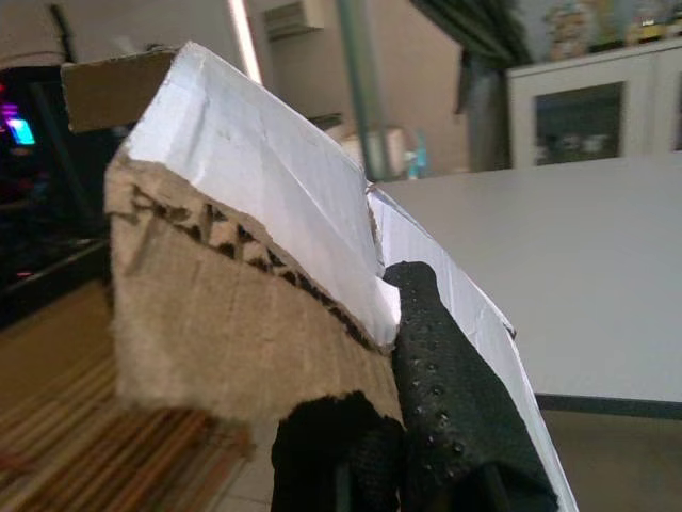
- is the spot at pixel (296, 345) more distant from the lens than the spot at pixel (649, 79)
- no
- Estimate, in the real 3D scene, the distance from the spot at pixel (296, 345) to the spot at pixel (36, 393). No need to be exact. Answer in a sentence.
- Taking depth into account, the spot at pixel (296, 345) and the spot at pixel (36, 393) are 1113 mm apart.
- the depth at the spot at pixel (331, 306)? No need to be exact. Answer in a sentence.
- Relative to the camera, the spot at pixel (331, 306) sits at a depth of 77 mm.
- For the spot at pixel (36, 393) and the spot at pixel (466, 339), whose distance to the camera is larger? Answer in a sentence.
- Given the spot at pixel (36, 393) and the spot at pixel (466, 339), the farther one from the lens is the spot at pixel (36, 393).
- In this picture, how far from the camera is the spot at pixel (156, 222)? No need to be exact. Answer in a sentence.
- The spot at pixel (156, 222) has a depth from the camera of 62 mm.
